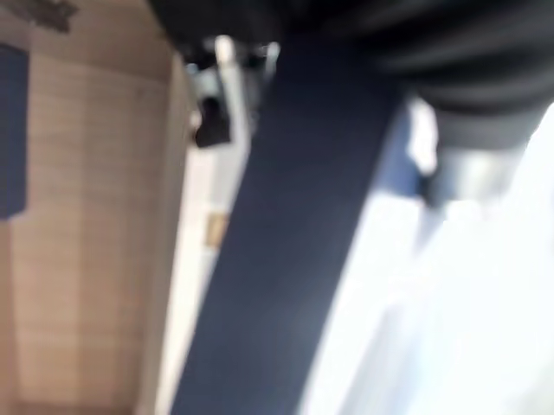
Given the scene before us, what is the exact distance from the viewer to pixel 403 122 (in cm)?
7.6

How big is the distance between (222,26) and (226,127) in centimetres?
3.0

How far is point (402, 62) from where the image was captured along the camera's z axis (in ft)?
0.224

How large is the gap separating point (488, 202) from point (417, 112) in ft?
0.170

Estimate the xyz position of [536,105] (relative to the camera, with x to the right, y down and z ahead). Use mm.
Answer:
(65, -30, 69)

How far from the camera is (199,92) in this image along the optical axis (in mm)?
91

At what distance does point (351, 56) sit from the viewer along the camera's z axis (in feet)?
0.228

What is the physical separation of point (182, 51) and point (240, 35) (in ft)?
0.068

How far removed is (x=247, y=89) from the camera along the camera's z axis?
0.090 m

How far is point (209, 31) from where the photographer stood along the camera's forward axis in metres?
0.076

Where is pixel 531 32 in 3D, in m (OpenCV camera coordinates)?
(0.048, -0.037, 0.051)

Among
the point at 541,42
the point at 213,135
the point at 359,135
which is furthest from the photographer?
the point at 213,135

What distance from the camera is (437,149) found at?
0.101 m

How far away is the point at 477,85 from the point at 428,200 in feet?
0.201

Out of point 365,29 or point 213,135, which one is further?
point 213,135

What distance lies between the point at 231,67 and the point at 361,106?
4.4 cm

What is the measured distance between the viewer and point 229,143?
10.0 cm

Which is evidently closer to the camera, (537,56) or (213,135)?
(537,56)

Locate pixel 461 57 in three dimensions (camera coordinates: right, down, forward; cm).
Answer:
(4.1, -3.8, 6.2)

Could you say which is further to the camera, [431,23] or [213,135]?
[213,135]

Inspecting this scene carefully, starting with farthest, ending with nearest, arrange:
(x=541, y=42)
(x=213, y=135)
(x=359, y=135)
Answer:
(x=213, y=135)
(x=359, y=135)
(x=541, y=42)

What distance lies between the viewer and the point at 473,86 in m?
0.067
